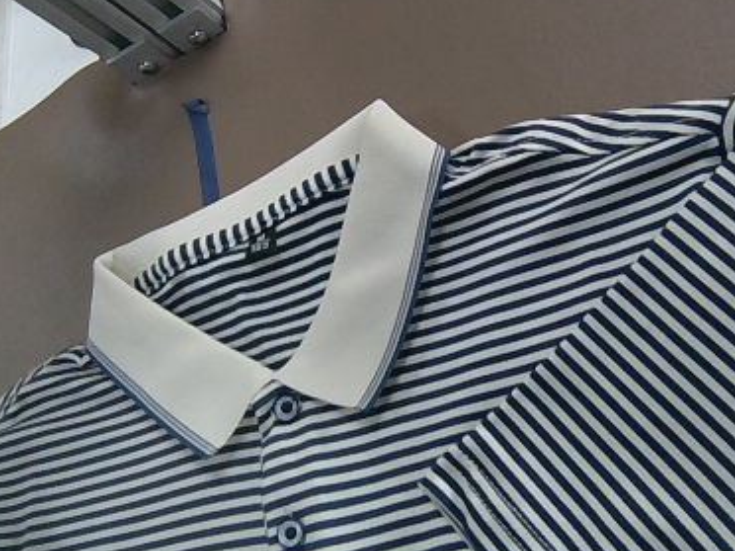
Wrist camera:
Which sits closer to the camera, the spot at column 716, row 247 or the spot at column 301, row 382, in this frame? Tell me briefly.
Answer: The spot at column 716, row 247 is nearer the lens.
How much distance separates the camera from the spot at column 38, row 234? Measure in millimetres. Tell me briefly.
Answer: That's 493 mm.
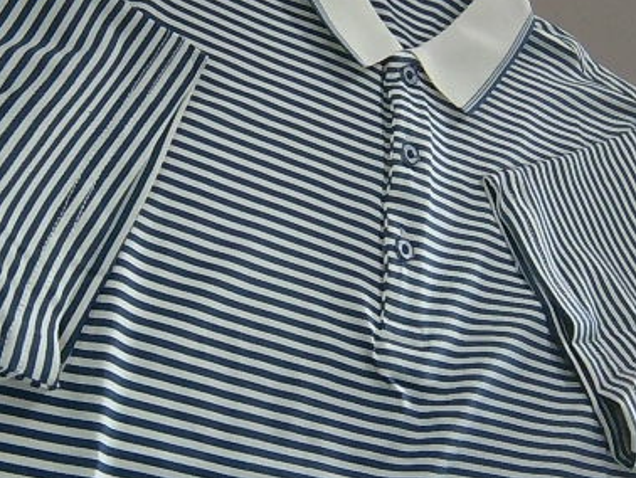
Which sits closer to the camera, the spot at column 266, row 162 or the spot at column 576, row 322, in this frame? Tell me briefly.
Answer: The spot at column 266, row 162 is nearer the lens.
How much distance separates the camera from the spot at column 604, row 192? Measure in millimetres. Tell me briefly.
Answer: That's 486 mm.
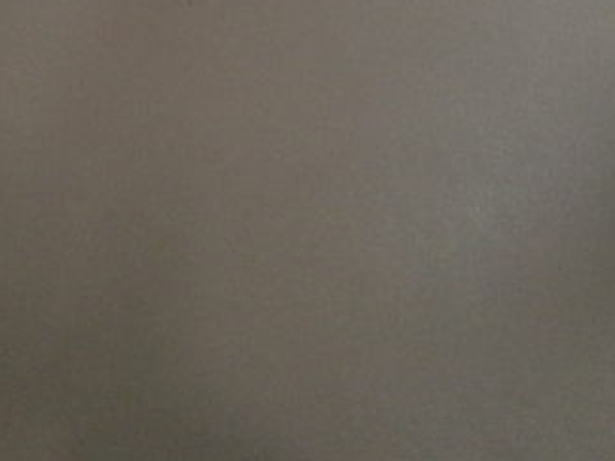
Which sits closer to the camera, the spot at column 69, row 435 or the spot at column 577, row 202, in this frame? Tell me briefly.
Answer: The spot at column 69, row 435 is nearer the lens.
How much distance separates the camera from the spot at column 6, row 84? Measure in millimetres. Tell me briefly.
Answer: That's 270 mm.
